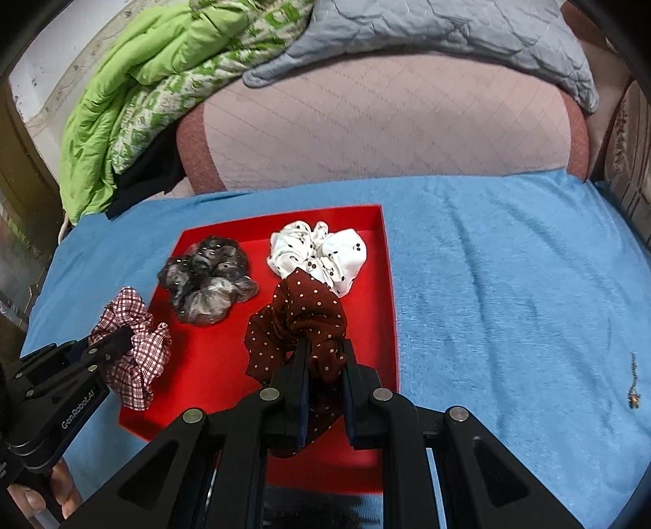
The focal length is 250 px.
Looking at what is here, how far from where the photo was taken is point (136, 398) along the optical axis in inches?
5.58

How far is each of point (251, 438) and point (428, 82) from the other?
40.1 cm

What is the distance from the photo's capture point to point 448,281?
207 mm

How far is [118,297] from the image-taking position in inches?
6.32

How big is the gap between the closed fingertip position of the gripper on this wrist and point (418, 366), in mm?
90

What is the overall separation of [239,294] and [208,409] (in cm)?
10.9

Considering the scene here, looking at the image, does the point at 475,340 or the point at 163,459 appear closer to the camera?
the point at 163,459

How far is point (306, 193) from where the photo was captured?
0.338 meters

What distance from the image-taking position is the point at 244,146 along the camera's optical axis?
0.326m

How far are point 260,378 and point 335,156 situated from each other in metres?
0.315

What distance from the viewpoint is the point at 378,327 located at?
0.635 ft

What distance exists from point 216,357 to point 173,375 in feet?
0.179

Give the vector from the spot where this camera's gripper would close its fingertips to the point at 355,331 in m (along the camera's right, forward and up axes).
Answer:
(0.027, 0.069, -0.005)

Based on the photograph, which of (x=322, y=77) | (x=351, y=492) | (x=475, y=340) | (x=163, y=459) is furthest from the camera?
(x=322, y=77)

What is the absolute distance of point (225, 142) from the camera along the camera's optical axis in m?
0.323

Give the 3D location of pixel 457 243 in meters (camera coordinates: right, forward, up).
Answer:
(0.140, 0.229, 0.039)

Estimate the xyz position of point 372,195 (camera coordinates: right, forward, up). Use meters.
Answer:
(0.066, 0.305, 0.110)

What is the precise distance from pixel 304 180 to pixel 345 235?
0.209 meters

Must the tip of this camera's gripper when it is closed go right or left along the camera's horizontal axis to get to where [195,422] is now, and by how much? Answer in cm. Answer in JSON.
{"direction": "left", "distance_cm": 3.9}

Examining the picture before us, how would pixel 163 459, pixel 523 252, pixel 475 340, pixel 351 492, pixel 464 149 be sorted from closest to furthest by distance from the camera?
pixel 163 459, pixel 351 492, pixel 475 340, pixel 523 252, pixel 464 149

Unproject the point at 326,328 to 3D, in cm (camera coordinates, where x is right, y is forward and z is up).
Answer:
(0.2, 11.3, -2.2)

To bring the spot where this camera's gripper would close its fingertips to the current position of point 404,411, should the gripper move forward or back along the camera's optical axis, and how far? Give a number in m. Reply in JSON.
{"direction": "back", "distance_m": 0.064}

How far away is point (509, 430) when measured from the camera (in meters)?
0.123

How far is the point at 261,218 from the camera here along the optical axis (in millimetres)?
251

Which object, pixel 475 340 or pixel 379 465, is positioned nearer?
pixel 379 465

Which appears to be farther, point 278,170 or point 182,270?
point 278,170

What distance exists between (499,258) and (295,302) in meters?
0.212
